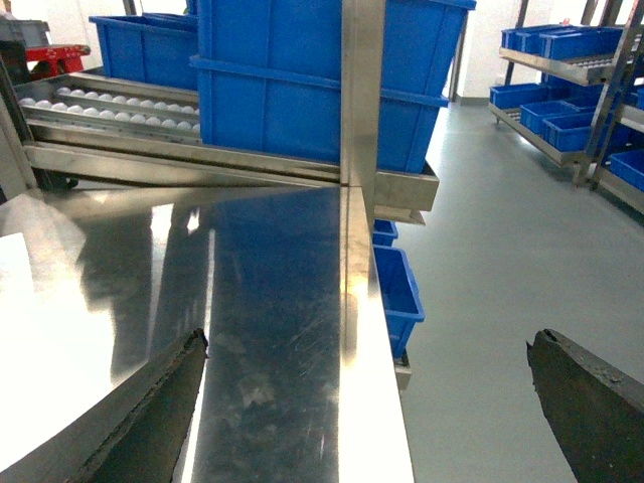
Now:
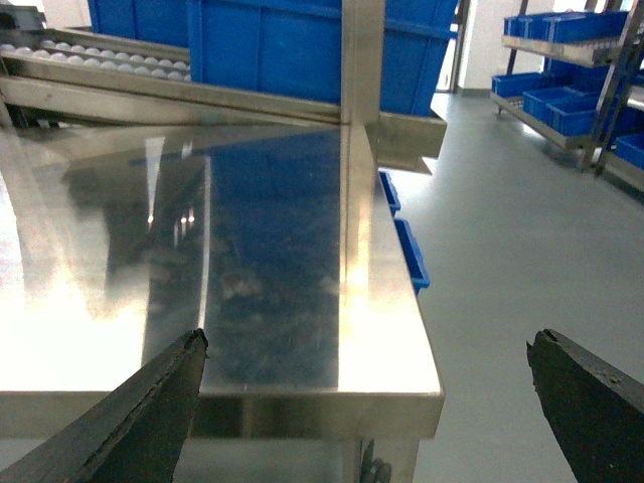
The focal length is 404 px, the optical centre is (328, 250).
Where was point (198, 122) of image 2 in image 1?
[209, 183]
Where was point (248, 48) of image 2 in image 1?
[254, 113]
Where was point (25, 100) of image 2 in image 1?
[50, 164]
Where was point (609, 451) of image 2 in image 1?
on the gripper
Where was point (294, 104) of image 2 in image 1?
[297, 164]
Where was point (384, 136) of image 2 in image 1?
[381, 191]
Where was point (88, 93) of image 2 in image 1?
[107, 157]
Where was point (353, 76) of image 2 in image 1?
[352, 145]
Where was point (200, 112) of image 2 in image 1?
[210, 174]
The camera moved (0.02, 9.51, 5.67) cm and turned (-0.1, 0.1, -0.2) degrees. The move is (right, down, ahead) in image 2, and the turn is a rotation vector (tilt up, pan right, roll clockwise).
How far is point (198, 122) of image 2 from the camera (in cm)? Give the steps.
Same point in image 1: (209, 183)
Lens distortion: small
Corrected for the turn = (209, 183) rotated by (0.1, -0.1, 0.2) degrees = (208, 182)
Parallax in y = 182 - 122 = 60 px
Pixels from centre = 182 - 250 = -68 px
Depth = (focal length * move down - pixels from centre * move ahead) / parallax = (404 * 9.51 - (-68) * 5.67) / 60 = (3842.04 - (-385.56)) / 60 = 4227.6 / 60 = 70.5 cm
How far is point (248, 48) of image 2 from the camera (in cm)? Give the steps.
Same point in image 1: (254, 113)
Lens distortion: small
Corrected for the turn = (254, 113) rotated by (0.1, -0.1, 0.2) degrees = (254, 112)
Parallax in y = 112 - 48 = 64 px
Pixels from centre = 112 - 250 = -138 px
Depth = (focal length * move down - pixels from centre * move ahead) / parallax = (404 * 9.51 - (-138) * 5.67) / 64 = (3842.04 - (-782.46)) / 64 = 4624.5 / 64 = 72.3 cm
